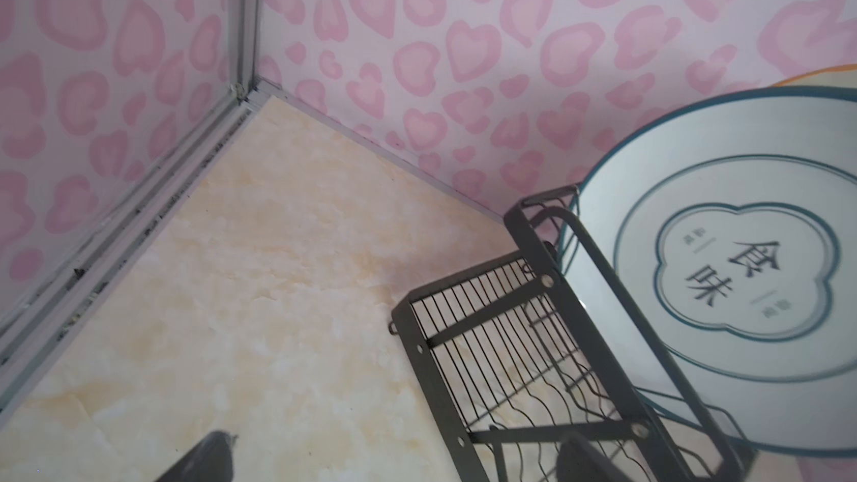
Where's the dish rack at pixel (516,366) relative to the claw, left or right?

Right

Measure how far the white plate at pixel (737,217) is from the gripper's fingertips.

10.8in

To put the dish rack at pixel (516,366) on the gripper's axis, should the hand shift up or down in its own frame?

Down

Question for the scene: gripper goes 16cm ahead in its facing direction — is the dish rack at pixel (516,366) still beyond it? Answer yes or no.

Yes

